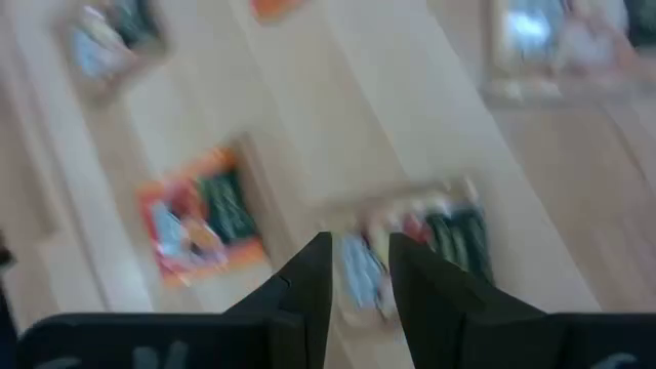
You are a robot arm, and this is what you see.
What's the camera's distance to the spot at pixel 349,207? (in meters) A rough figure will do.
0.16 m.
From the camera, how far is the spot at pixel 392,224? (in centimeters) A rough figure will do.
Close to 15 cm.
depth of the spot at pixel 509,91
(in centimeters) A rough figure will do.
14 cm.
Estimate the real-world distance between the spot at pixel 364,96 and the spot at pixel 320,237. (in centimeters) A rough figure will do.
8 cm
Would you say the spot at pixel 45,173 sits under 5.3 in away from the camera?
No
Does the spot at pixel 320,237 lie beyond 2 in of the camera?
Yes
